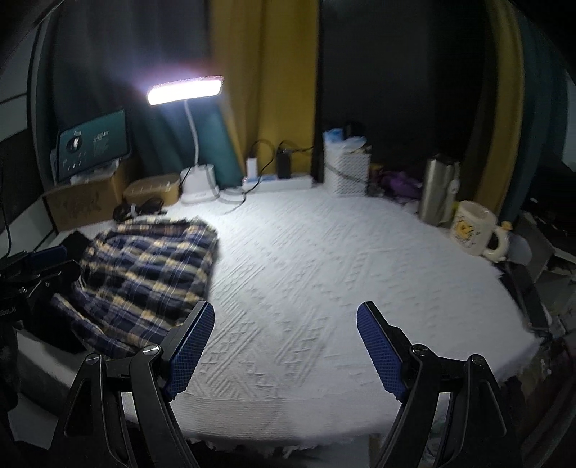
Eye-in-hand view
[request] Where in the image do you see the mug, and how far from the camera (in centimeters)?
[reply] x=472, y=228, 31.9cm
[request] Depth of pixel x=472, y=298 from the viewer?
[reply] I'd estimate 26.0cm.
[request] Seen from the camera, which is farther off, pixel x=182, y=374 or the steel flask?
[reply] the steel flask
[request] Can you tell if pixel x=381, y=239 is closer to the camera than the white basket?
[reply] yes
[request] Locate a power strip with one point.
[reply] x=277, y=181
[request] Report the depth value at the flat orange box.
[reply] I can't tell, because I don't see any flat orange box.
